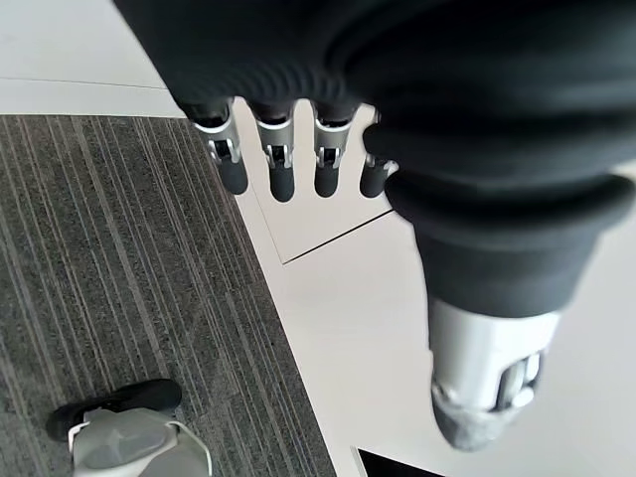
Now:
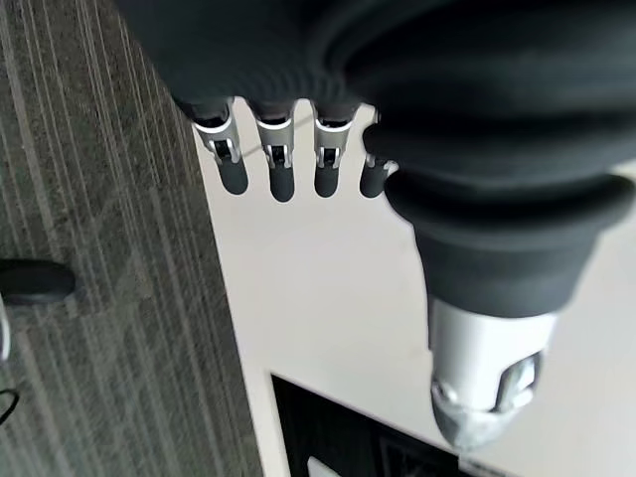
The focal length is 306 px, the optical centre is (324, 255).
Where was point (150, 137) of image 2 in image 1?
[219, 252]
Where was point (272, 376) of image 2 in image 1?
[360, 451]
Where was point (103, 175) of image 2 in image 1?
[190, 293]
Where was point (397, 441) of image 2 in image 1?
out of view
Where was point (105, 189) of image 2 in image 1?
[193, 305]
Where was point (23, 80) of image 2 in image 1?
[122, 235]
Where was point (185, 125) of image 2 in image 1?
[243, 234]
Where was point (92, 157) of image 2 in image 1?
[180, 281]
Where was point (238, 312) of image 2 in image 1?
[313, 390]
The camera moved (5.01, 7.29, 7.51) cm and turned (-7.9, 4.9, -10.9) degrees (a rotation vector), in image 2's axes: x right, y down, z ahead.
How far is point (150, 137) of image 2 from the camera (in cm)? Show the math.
Match in image 1: (219, 252)
Lens distortion: small
Without the rotation = (219, 252) rotated by (7.9, -4.9, 10.9) degrees = (194, 185)
Shift in y = 185 - 137 = 48 px
Pixels from centre = 185 - 255 = -70 px
Depth = (focal length * move down - pixels from centre * move ahead) / shift = (306 * 7.29 - (-70) * 7.51) / 48 = (2230.74 - (-525.7)) / 48 = 2756.44 / 48 = 57.4 cm
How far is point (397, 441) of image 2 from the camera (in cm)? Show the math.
Match in image 1: out of view, so can't triangulate
Estimated depth: about 39.4 cm
